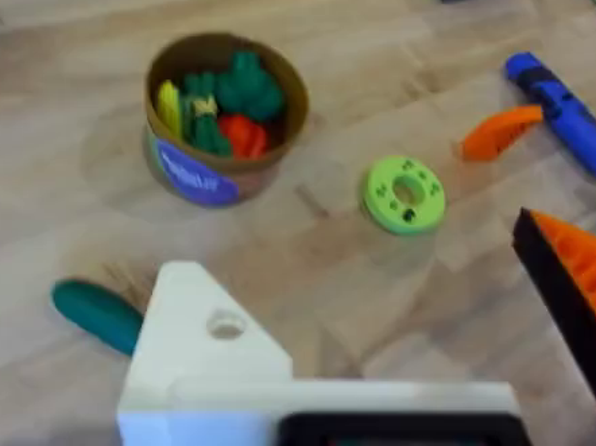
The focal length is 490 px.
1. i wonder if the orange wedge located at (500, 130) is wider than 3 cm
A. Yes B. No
A
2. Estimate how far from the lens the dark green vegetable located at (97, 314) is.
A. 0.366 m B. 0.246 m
A
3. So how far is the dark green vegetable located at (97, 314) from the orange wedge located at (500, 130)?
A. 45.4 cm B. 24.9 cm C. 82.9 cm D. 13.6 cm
A
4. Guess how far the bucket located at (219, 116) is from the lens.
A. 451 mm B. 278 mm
A
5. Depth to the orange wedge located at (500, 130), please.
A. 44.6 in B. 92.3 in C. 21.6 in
C
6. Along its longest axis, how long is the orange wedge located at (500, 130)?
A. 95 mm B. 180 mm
A
